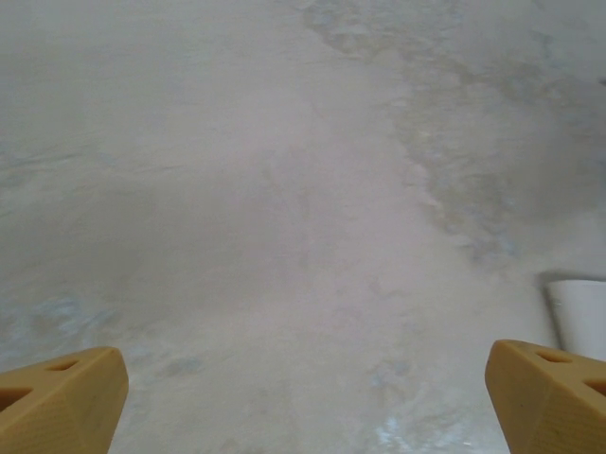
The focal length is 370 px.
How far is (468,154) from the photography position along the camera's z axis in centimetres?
32.9

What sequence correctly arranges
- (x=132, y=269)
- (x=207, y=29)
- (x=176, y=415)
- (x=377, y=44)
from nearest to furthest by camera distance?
1. (x=176, y=415)
2. (x=132, y=269)
3. (x=207, y=29)
4. (x=377, y=44)

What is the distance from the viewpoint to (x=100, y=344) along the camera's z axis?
21.2 centimetres

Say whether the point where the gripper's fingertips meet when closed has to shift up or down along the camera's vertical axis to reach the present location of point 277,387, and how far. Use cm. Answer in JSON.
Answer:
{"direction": "down", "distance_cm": 6.5}

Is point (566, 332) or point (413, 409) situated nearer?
point (413, 409)

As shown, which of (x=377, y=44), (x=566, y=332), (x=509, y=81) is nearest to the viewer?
(x=566, y=332)

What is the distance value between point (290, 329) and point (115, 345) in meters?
0.104

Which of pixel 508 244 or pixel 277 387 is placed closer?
pixel 277 387

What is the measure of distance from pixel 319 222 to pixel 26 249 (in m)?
0.188

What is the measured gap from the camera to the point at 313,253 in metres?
0.262

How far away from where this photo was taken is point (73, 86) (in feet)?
0.874

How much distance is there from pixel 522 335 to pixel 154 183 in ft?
0.954

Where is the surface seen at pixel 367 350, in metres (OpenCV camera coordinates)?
(0.046, 0.084, 0.246)

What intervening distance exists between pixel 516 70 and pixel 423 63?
4.43 inches

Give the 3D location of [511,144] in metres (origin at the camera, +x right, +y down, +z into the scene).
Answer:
(0.201, -0.076, 0.346)

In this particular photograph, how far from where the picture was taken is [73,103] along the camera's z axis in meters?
0.262

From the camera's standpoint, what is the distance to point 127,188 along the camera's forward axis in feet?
0.815

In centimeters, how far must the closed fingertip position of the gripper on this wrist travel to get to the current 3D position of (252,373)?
14.6

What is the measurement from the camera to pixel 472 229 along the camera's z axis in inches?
11.82

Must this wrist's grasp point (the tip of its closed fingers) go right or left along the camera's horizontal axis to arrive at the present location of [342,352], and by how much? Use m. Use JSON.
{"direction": "right", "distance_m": 0.027}

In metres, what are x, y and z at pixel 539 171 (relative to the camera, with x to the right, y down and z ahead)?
(0.224, -0.050, 0.342)

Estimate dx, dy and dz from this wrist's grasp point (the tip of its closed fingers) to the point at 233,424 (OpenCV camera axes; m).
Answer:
(-0.039, 0.082, 0.119)

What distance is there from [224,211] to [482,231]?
8.17 inches

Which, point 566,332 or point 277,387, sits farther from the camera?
point 566,332

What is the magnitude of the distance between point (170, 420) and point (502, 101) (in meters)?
0.394

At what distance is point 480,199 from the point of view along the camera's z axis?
314mm

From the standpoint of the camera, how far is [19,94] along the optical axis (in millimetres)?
255
